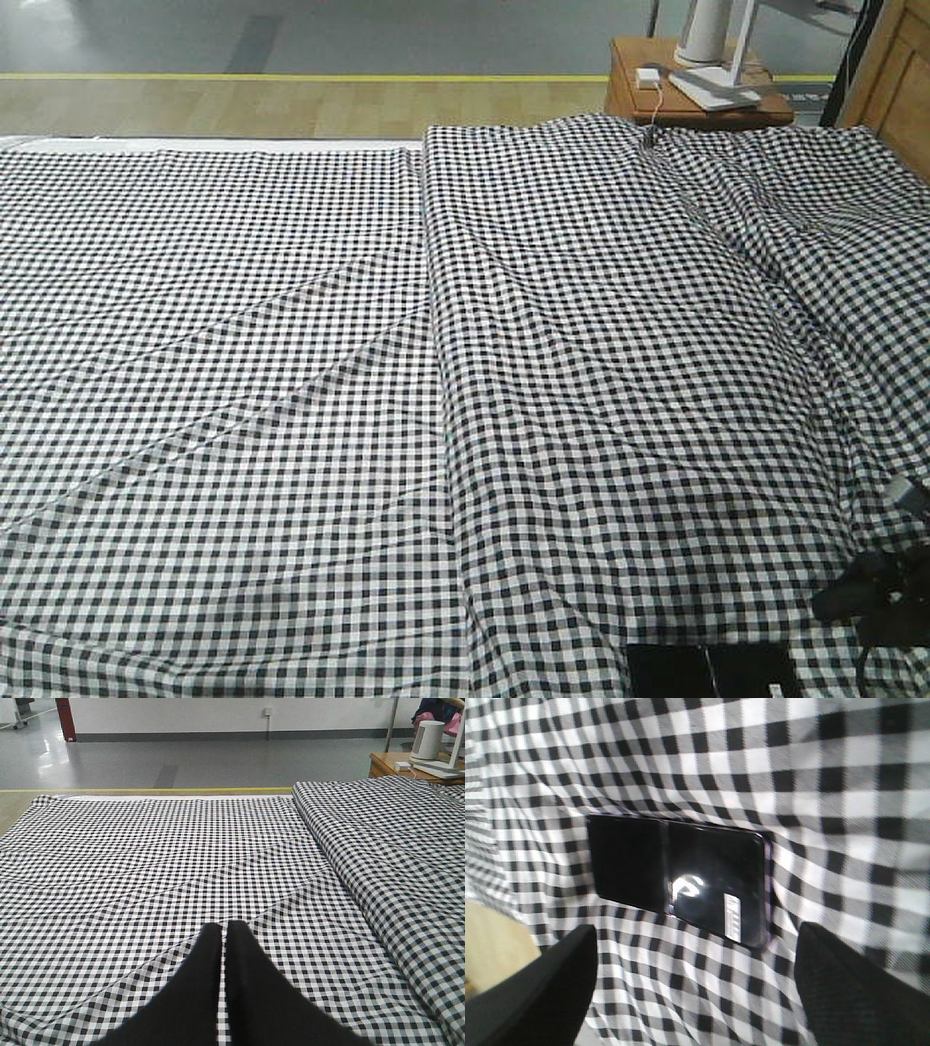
Follow the gripper's pointing line: does it get within 5 cm of the phone @ (679, 880)? Answer in JSON.
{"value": true}
How far must the end effector move forward until its tips are level with the phone @ (679, 880)? (in cm) Answer in JSON.
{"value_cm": 12.2}
